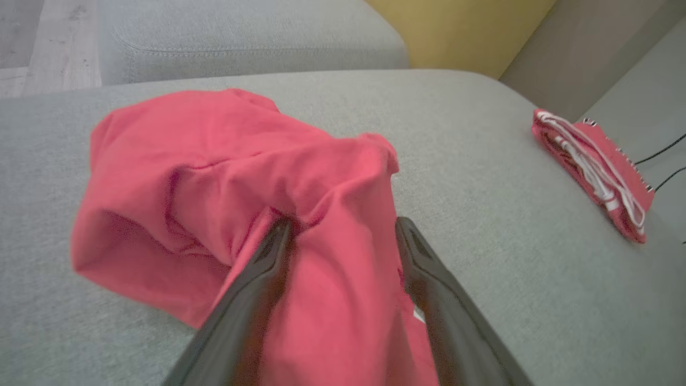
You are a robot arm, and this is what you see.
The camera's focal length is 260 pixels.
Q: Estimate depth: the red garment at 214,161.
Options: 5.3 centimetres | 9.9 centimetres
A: 9.9 centimetres
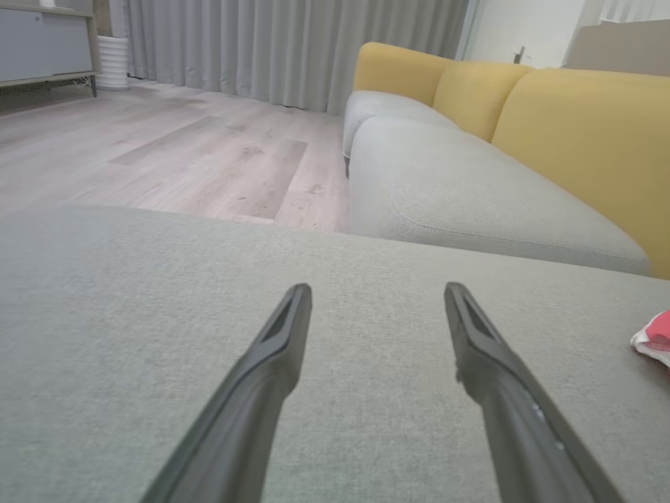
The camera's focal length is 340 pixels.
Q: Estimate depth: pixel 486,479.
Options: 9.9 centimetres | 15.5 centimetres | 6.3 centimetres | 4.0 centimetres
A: 15.5 centimetres
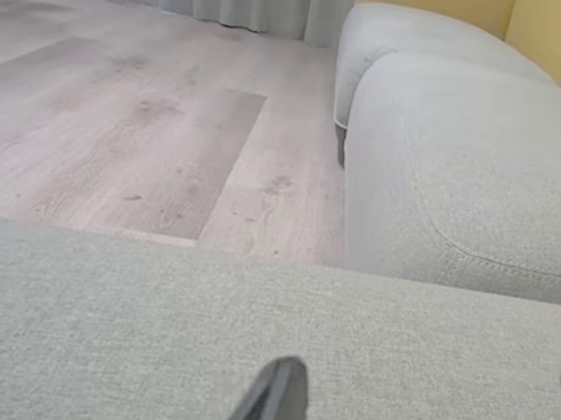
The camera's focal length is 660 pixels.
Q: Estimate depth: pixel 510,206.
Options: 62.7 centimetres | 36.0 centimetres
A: 62.7 centimetres
